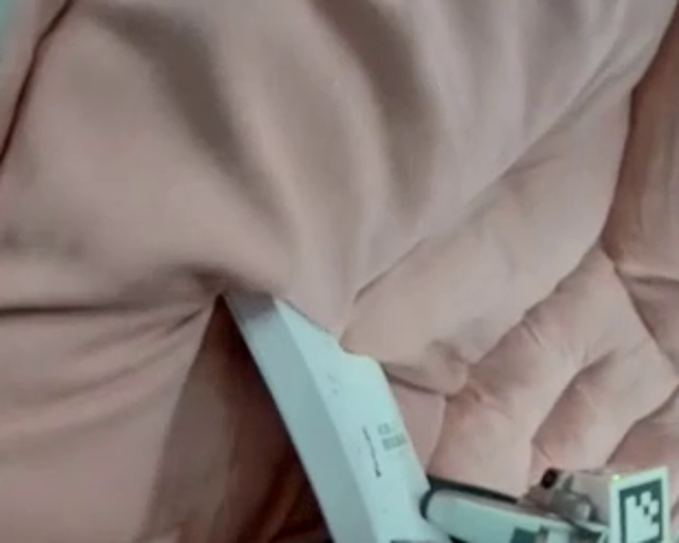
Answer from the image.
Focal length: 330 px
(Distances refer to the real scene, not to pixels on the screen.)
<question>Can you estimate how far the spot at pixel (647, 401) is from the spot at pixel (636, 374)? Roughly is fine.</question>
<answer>Straight line: 5 centimetres.</answer>
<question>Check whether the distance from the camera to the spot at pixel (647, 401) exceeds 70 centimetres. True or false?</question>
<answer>False.</answer>
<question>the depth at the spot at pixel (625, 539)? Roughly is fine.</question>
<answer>The depth is 12 centimetres.</answer>
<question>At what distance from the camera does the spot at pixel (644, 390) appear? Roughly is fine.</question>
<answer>34 centimetres, roughly.</answer>
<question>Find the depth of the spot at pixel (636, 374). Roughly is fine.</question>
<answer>34 centimetres from the camera.</answer>
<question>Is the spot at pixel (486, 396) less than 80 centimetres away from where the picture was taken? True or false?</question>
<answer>True.</answer>
